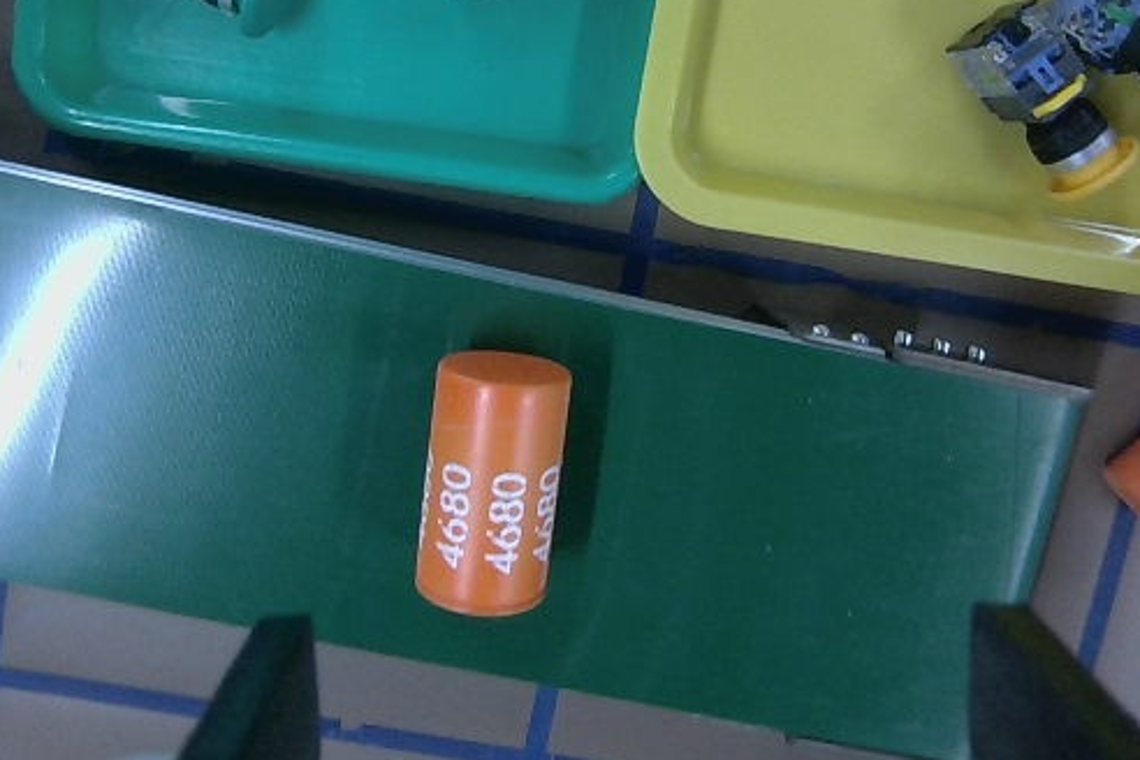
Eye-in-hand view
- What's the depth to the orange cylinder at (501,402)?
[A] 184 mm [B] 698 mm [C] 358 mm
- [C]
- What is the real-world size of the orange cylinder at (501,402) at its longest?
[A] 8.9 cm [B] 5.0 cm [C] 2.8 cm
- [A]
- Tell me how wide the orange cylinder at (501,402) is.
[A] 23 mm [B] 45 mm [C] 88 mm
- [B]
